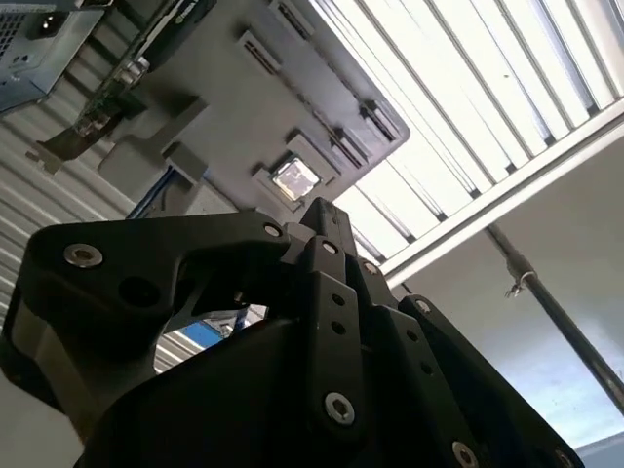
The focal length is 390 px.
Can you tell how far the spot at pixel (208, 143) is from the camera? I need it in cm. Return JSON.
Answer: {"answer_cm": 34.8}
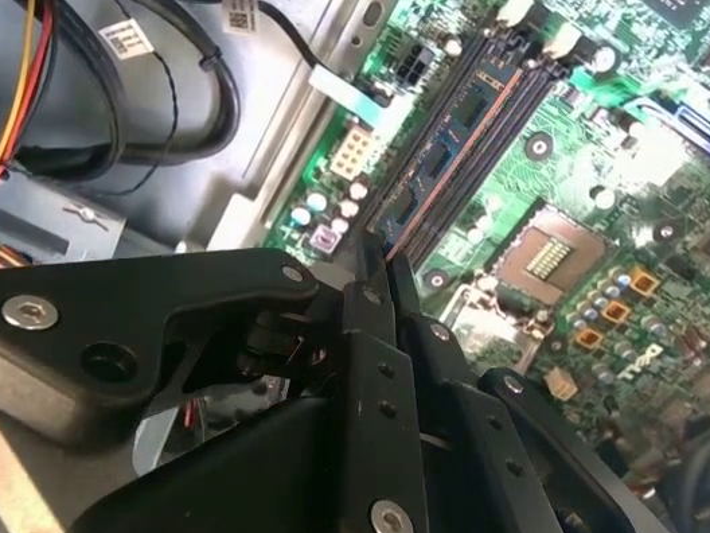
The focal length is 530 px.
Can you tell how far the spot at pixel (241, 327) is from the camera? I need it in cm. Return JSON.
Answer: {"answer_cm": 10.4}
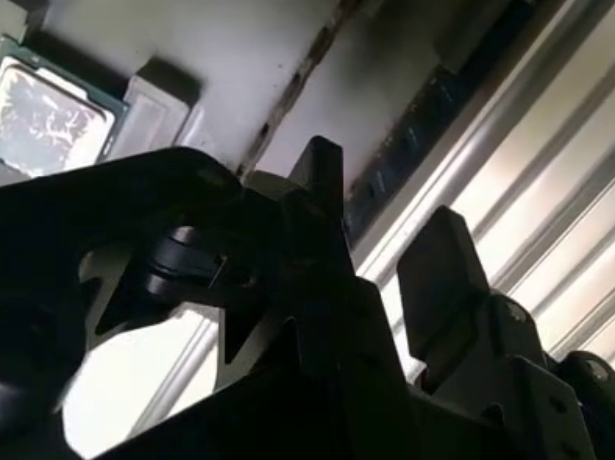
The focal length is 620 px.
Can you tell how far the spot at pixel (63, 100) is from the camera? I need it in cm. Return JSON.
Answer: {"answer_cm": 17.5}
